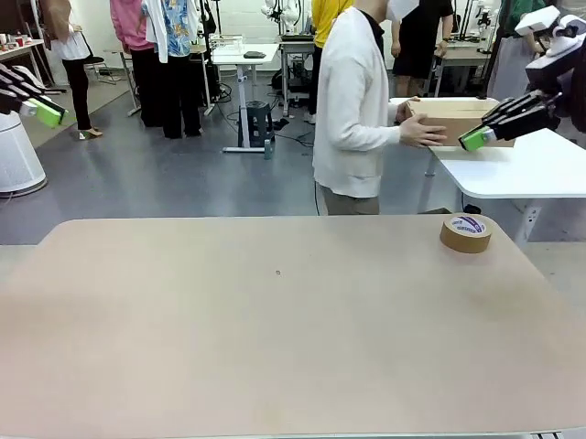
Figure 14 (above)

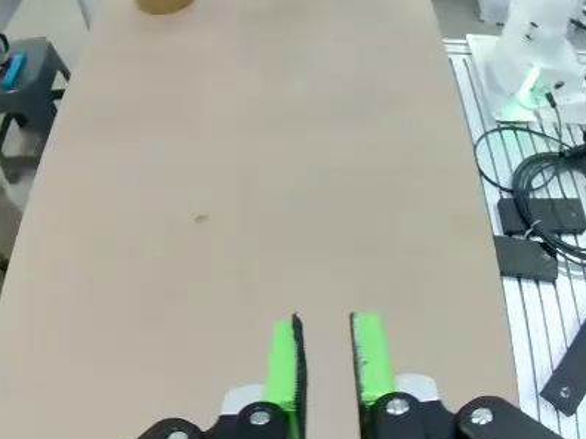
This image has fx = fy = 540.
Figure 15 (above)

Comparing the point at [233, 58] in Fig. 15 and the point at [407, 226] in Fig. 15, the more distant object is the point at [233, 58] in Fig. 15.
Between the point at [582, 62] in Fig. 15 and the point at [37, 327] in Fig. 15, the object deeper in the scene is the point at [582, 62] in Fig. 15.
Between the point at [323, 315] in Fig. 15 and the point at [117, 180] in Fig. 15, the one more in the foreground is the point at [323, 315] in Fig. 15.
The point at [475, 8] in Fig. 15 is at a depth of 229 centimeters.
